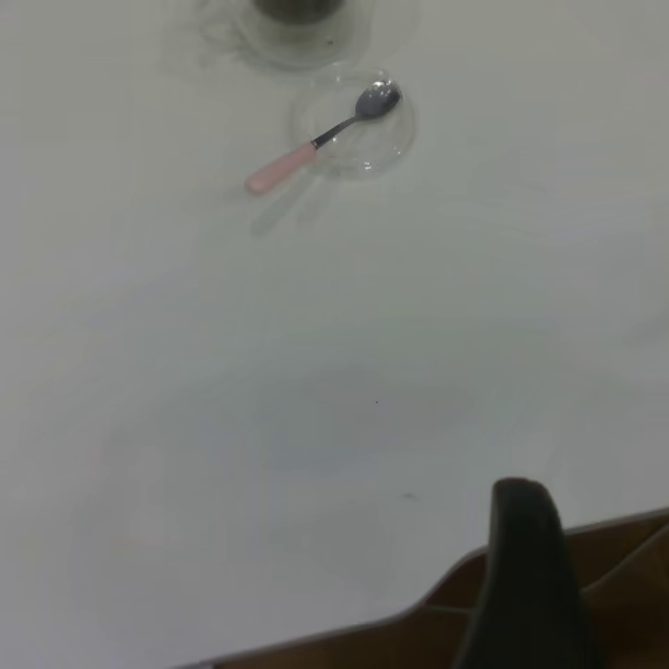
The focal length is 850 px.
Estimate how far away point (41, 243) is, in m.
0.555
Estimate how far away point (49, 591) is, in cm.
46.3
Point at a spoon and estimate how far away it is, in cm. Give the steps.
Pixel: (379, 98)
Edge pixels: (254, 193), (396, 86)
Size in pixels = √((396 - 254)² + (193 - 86)²) = 178 px
True size ≈ 12.9 cm
Distance = focal length × true size / size in pixels = 850 × 12.9 / 178 = 61.6 cm
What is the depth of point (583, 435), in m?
0.494
